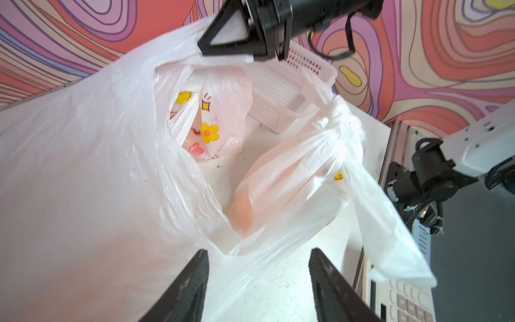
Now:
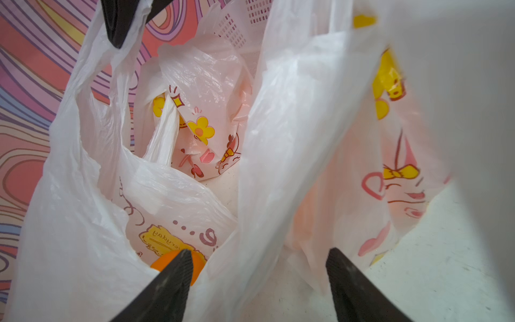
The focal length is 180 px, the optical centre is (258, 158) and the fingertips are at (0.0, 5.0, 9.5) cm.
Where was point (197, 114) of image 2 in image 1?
[214, 122]
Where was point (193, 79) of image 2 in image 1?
[224, 98]
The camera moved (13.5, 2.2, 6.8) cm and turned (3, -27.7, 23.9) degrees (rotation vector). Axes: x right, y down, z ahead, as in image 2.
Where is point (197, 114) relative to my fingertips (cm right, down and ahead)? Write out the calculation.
In image 1: (214, 122)
Lens distortion: small
Without the rotation = (214, 122) rotated by (-3, 27.7, -23.9) degrees = (291, 135)
Shift in x = 291 - 197 = 94 px
Pixels from centre = 291 - 258 = 33 px
Depth = (focal length * move right - pixels from centre * move ahead) / shift = (180 * 13.5 - 33 * 6.8) / 94 = (2430 - 224.4) / 94 = 2205.6 / 94 = 23.5 cm
Right of the camera: about -7.9 cm
Down from the camera: about -5.4 cm
From the fingertips = (right, down, depth) - fingertips = (-7.9, -5.4, 23.5) - (0.0, 5.0, 9.5) = (-7.9, -10.4, 14.0) cm
Between the fingers? no
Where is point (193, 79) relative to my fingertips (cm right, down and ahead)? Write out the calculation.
In image 1: (224, 98)
Lens distortion: small
Without the rotation = (224, 98) rotated by (-3, 27.7, -23.9) degrees = (291, 109)
Shift in x = 291 - 193 = 98 px
Pixels from centre = 291 - 258 = 33 px
Depth = (focal length * move right - pixels from centre * move ahead) / shift = (180 * 13.5 - 33 * 6.8) / 98 = (2430 - 224.4) / 98 = 2205.6 / 98 = 22.5 cm
Right of the camera: about -8.2 cm
Down from the camera: about -9.3 cm
From the fingertips = (right, down, depth) - fingertips = (-8.2, -9.3, 22.5) - (0.0, 5.0, 9.5) = (-8.2, -14.3, 13.0) cm
Between the fingers? no
